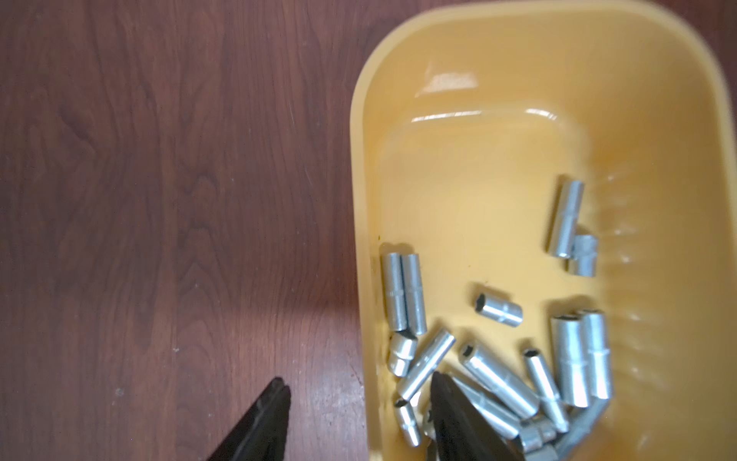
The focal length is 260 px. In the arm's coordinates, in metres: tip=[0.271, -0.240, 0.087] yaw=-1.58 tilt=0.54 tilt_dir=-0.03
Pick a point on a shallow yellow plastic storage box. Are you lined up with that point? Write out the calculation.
Shallow yellow plastic storage box: pixel (361, 200)
Going straight down, the gripper lands at: (364, 362)
Gap right in the image ~ -0.002 m
Gap up in the image ~ 0.064 m
Image right, in the arm's axes = (cos(yaw), sin(yaw)) = (cos(-1.58), sin(-1.58)) = (-0.009, -1.000)
Image up, in the arm's axes = (-sin(yaw), cos(yaw)) = (1.000, -0.009)
Move = gap right * image right + gap up * image up = -0.002 * (-0.009, -1.000) + 0.064 * (1.000, -0.009) = (0.064, 0.001) m
Target = tip + move = (0.271, -0.240) + (0.064, 0.001) = (0.335, -0.239) m
Length of the move = sqrt(0.064**2 + 0.001**2) = 0.064 m
Lined up (within 0.02 m)? 0.064 >= 0.02, so no
